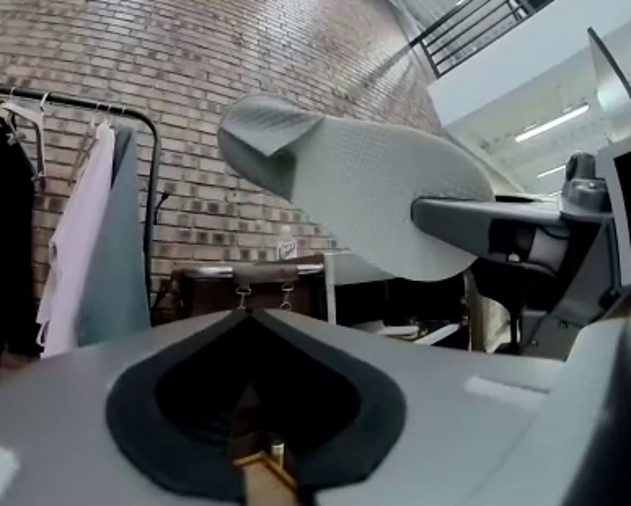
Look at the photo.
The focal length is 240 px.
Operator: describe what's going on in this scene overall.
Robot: a gripper is holding up a pale, textured, flat-soled item in an indoor space with a tall brick wall. clothes hang from a dark rack on the left, and a brown bag-like item with metal clips and a bottle sit in the background. on the right there's a railing up high and some ceiling lights.
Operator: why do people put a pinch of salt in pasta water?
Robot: it seasons the pasta as it cooks so it tastes less bland.
Operator: Find the distance between the slipper located at (380, 185) and the surface at (444, 49). I need it in cm.
Robot: 415.0
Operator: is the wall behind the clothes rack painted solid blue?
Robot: no, it's a brick wall in mixed brownish and pale tones.
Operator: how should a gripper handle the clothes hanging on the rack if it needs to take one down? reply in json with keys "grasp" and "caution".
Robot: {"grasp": "hold the hanger near its hook and lift it up off the rail", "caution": "avoid pulling on the fabric, since it could stretch or slip off the hanger"}
Operator: Depth of the surface at (77, 61) from the viewer? I need it in cm.
Robot: 49.4
